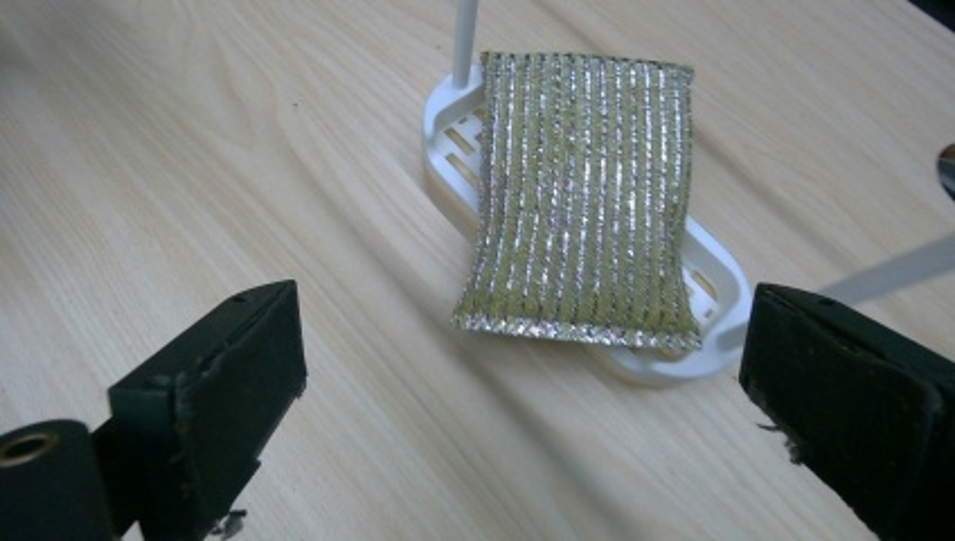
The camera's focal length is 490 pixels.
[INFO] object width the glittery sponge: 8cm
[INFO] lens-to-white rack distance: 23cm
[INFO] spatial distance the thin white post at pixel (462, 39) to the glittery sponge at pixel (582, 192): 8cm
